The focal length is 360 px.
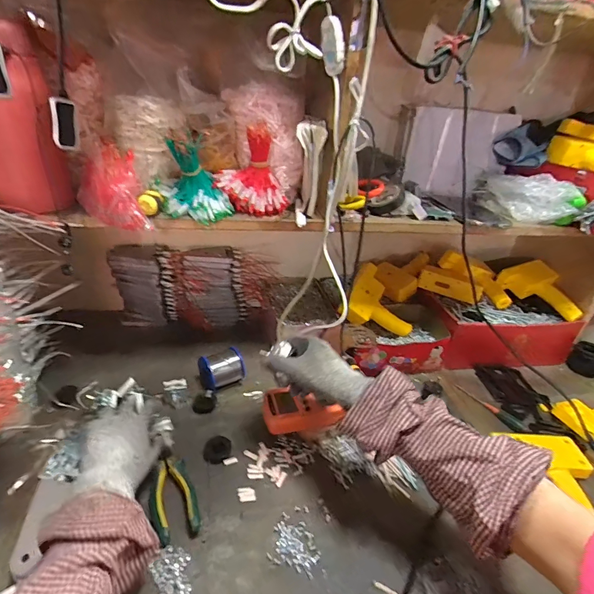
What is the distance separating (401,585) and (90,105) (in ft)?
2.427

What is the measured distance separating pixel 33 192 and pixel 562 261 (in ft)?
3.118

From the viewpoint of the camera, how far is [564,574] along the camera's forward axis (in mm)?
290

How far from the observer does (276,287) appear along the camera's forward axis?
0.851m

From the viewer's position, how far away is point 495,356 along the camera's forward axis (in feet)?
2.331

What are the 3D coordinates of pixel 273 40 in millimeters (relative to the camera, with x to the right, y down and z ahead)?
(-28, -293, 423)

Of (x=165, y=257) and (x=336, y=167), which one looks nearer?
(x=336, y=167)

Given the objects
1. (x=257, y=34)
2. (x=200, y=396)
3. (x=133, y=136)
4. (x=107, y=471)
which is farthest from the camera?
(x=200, y=396)

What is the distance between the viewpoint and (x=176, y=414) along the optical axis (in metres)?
0.578

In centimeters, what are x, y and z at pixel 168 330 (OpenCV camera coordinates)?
(-29.5, 7.7, 81.4)

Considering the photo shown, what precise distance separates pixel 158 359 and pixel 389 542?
52.1 cm

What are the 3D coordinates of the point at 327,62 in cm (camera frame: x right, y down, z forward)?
(3.7, -28.4, 45.1)

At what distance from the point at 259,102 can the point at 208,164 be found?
0.119 m

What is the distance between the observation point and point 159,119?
0.524 metres

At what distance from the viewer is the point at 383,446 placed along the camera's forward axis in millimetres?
365

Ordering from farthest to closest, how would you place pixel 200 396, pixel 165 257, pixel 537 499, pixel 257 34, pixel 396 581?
pixel 165 257
pixel 200 396
pixel 257 34
pixel 396 581
pixel 537 499

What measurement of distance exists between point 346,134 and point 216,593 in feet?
1.853

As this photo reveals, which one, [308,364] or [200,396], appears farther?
[200,396]

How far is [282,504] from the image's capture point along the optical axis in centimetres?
46.4

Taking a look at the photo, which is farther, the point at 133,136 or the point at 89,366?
the point at 89,366

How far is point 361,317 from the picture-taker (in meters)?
0.727

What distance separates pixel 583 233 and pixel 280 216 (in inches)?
20.08

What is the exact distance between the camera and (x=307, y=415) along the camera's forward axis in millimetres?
524
